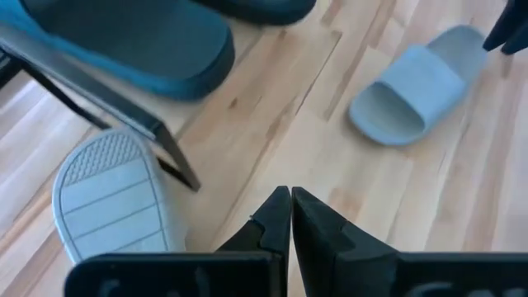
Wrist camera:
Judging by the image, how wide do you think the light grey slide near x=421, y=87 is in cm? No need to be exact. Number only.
9

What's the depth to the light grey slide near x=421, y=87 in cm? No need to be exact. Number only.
34

